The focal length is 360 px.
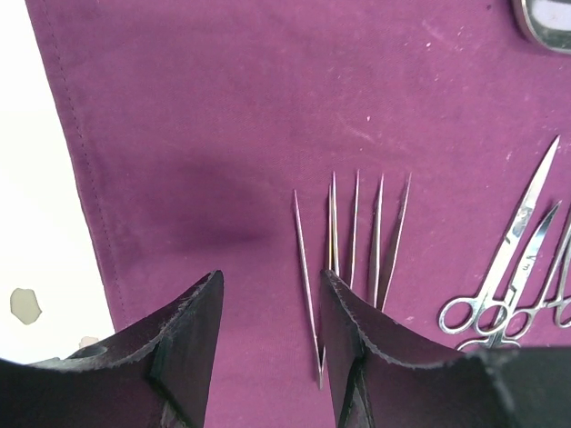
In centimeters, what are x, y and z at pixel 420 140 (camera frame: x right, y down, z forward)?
(6.9, -3.8, 18.0)

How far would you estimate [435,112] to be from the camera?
0.577 feet

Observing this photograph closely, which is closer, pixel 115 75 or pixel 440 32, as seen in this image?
pixel 115 75

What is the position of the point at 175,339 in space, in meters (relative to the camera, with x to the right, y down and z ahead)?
(-0.025, 0.029, 0.081)

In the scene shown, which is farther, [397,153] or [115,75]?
[397,153]

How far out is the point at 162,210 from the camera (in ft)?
0.532

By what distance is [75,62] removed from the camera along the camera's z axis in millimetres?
133

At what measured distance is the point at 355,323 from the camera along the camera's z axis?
0.088 metres

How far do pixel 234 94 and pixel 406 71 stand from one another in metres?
0.081

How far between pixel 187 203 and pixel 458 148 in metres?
0.143

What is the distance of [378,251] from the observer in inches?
7.75

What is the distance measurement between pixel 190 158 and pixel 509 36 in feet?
0.539

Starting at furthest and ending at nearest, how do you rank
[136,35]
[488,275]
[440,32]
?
[488,275]
[440,32]
[136,35]

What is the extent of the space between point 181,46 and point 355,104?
7.9 cm

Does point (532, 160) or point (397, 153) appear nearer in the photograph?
point (397, 153)

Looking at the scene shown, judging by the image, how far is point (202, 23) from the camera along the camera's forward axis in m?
0.137

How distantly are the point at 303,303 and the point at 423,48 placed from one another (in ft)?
0.473

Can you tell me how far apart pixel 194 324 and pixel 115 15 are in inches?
4.50

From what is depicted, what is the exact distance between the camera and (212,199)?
16.6 centimetres

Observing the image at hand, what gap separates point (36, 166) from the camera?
5.65 inches

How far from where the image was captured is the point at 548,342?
27.8cm

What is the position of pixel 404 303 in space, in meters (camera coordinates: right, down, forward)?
(0.075, 0.057, 0.222)

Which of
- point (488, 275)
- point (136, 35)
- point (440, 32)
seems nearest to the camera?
point (136, 35)
